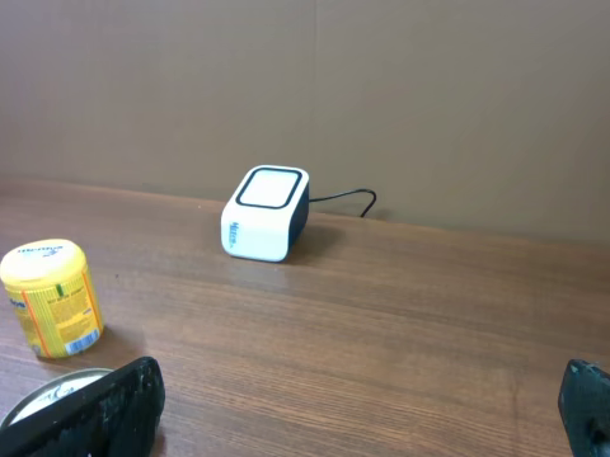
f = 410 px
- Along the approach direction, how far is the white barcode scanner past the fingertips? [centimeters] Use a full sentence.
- The along-axis distance from the fingertips to the white barcode scanner works out to 39.9 centimetres.
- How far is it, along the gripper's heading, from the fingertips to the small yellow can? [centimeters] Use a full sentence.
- In the pointing direction, the distance still to close between the jaws and the small yellow can is 20.4 centimetres.
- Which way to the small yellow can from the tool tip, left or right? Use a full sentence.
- To reach the small yellow can, the hand has to go left.
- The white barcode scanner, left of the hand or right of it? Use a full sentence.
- The white barcode scanner is positioned to the gripper's left.
